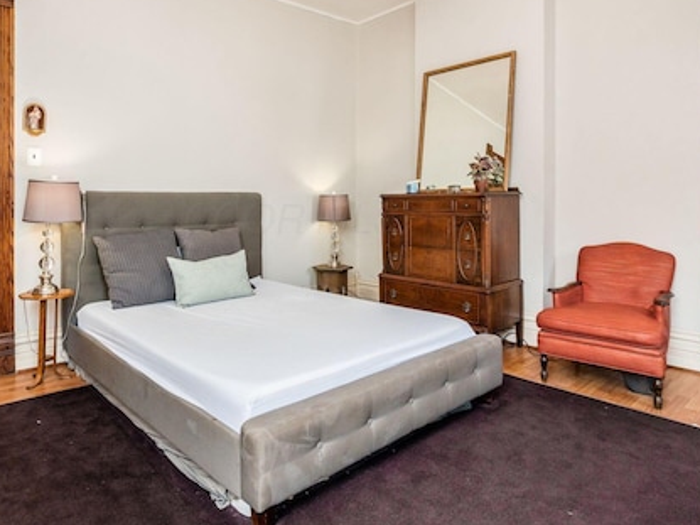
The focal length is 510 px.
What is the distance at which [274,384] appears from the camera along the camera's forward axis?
2022mm

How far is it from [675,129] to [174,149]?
12.2 ft

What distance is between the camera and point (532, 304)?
431 cm

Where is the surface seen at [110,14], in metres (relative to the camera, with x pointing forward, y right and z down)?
(3.56, -1.83, -1.90)

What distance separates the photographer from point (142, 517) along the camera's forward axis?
192 centimetres

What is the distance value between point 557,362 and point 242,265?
2413mm

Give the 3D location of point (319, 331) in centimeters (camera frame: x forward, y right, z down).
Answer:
(273, -17, 36)

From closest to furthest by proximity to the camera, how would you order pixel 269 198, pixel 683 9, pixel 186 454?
pixel 186 454
pixel 683 9
pixel 269 198

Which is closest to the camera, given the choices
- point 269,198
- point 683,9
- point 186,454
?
point 186,454

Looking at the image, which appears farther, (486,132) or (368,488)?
(486,132)

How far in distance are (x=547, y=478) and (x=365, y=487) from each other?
78cm

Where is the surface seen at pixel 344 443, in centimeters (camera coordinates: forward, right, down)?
(212, -3, 71)

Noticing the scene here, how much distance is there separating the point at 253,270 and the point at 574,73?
308 centimetres

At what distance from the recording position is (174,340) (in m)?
2.53

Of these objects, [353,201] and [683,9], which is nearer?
[683,9]

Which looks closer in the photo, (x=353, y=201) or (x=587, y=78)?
(x=587, y=78)

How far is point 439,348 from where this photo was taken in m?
2.80

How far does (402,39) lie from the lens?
516cm

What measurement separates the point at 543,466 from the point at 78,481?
2.02m

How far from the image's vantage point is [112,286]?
3253 mm

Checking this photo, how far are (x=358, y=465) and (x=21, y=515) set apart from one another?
1359mm

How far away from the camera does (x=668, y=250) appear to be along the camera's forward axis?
3877 mm

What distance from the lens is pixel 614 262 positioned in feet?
12.8
